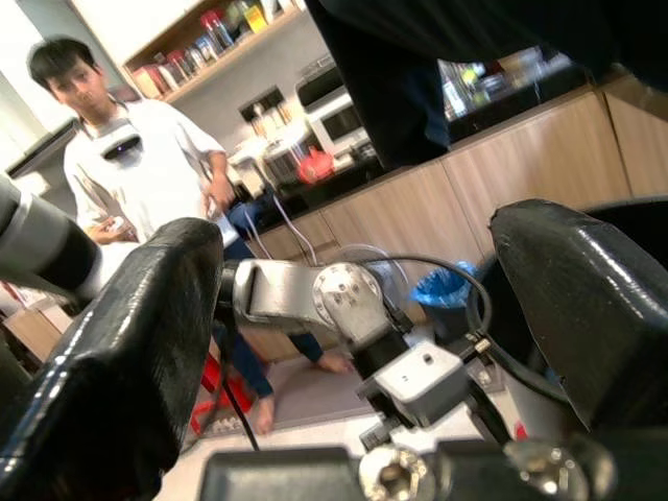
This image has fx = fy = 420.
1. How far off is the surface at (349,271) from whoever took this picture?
Around 13.2 inches.
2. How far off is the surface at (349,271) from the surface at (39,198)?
Estimated: 9.7 inches.
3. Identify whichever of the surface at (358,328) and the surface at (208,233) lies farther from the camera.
The surface at (358,328), I'd say.
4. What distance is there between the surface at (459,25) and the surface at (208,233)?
16.6 inches
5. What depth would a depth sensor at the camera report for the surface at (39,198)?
Somewhere near 12.7 inches.
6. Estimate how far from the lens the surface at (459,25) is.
Around 16.5 inches.
